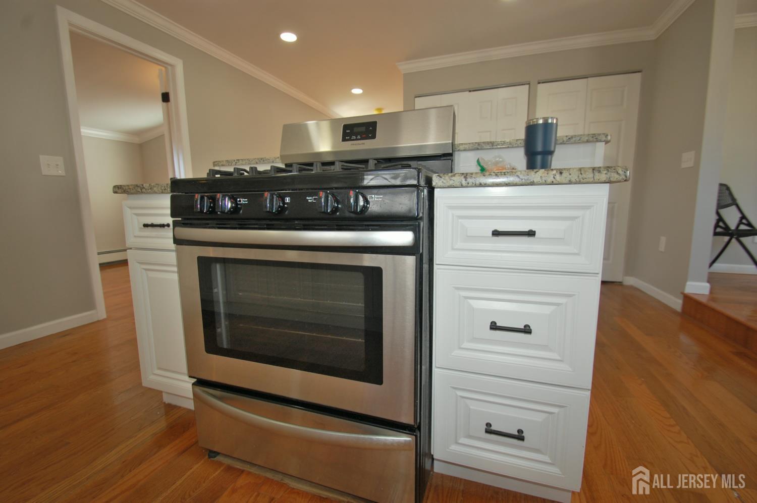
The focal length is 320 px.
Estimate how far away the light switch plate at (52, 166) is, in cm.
206.9
